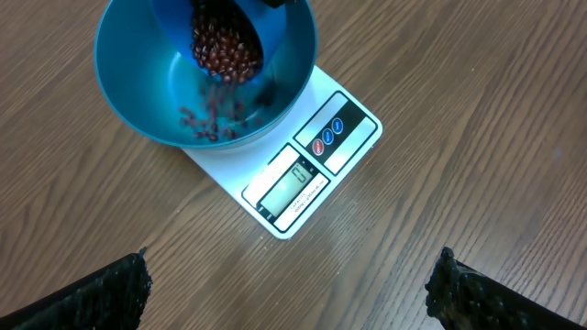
How much farther forward along the tool axis is the display seen at (280, 196) than the fingertips? Use millimetres. Number only. 168
Relative to the gripper's current aim, how far over and up or down is the bowl seen at (151, 82)? Use millimetres. Number only. Positive means right and up. -130, 22
What's the camera depth reading for the scale seen at (280, 173)? Use millimetres. Number only. 283
Horizontal alignment with the scale seen at (280, 173) requires moving which way, left or right? left
